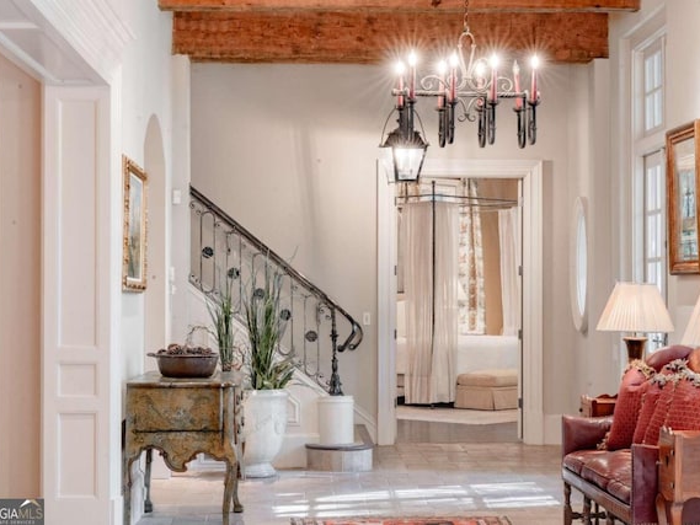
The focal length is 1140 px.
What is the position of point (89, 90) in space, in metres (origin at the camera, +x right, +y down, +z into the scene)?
(-1.28, -0.85, 5.62)

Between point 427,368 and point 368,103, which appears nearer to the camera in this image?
point 368,103

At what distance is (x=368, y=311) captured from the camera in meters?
9.41

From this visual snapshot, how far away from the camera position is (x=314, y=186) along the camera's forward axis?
935 centimetres

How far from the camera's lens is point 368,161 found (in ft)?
30.8

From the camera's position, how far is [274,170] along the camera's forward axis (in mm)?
9326

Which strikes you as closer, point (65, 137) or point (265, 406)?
point (65, 137)

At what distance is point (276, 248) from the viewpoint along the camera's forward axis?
30.6ft

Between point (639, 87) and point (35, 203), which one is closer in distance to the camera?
point (35, 203)

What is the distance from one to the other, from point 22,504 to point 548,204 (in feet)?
18.6

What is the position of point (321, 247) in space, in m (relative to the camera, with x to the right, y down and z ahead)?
(-0.23, -0.12, 9.35)

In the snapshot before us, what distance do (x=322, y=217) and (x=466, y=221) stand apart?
15.1 feet

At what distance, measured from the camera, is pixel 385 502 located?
6905 mm

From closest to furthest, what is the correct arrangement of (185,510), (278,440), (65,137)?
1. (65,137)
2. (185,510)
3. (278,440)

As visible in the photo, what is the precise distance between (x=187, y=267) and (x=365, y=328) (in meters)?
1.64

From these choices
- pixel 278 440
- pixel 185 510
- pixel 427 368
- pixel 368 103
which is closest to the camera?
pixel 185 510

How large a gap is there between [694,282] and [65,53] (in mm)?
3753

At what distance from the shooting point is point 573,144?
933 centimetres

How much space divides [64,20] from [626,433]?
10.8 feet

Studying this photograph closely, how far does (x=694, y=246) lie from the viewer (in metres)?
6.50

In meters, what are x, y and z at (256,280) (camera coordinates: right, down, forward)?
(-0.76, 0.15, 9.23)

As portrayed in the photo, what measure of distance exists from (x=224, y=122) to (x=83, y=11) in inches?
177

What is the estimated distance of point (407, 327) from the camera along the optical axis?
478 inches
